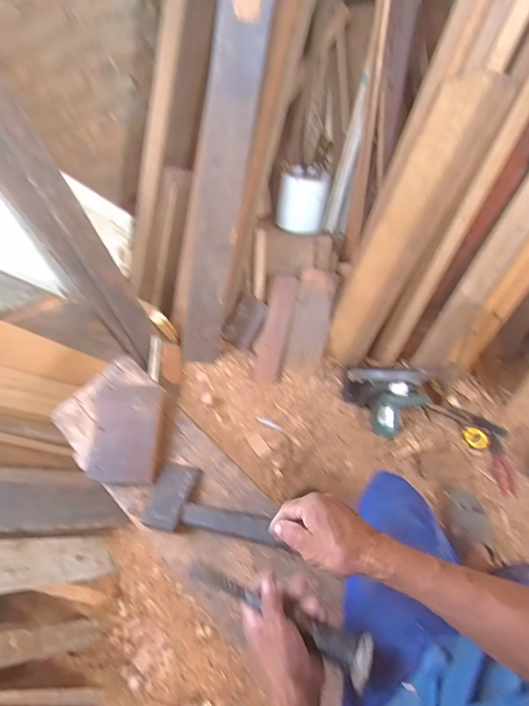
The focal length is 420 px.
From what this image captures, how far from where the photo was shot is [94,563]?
1.049 metres

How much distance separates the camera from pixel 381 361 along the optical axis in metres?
1.523

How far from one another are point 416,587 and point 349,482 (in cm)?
91.8

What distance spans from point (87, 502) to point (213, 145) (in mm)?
982

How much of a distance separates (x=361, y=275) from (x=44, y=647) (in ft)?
3.982

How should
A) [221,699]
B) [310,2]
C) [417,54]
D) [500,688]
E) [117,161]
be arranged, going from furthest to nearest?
1. [117,161]
2. [417,54]
3. [310,2]
4. [221,699]
5. [500,688]

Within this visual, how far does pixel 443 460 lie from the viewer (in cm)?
133.0

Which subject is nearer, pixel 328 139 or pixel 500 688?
pixel 500 688

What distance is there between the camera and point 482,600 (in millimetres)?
400

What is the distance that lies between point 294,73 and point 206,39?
0.857 ft

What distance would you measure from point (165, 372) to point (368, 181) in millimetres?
895

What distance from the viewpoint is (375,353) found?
1502 mm

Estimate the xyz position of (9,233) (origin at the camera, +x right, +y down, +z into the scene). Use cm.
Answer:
(-73.4, -34.4, 121.5)

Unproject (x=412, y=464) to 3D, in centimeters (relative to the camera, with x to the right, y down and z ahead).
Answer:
(46.7, 35.2, 132.6)

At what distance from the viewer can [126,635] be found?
103.9 cm

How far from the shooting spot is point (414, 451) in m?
1.338

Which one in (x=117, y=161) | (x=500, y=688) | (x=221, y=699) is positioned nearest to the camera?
(x=500, y=688)

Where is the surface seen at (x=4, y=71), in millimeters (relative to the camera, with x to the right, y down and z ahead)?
(-660, -714, 1067)

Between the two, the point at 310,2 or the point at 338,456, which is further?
the point at 338,456

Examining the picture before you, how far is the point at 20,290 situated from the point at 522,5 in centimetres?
130.8

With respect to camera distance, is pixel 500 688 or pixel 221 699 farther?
pixel 221 699

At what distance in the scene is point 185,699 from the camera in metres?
0.937

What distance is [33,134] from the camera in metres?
1.079
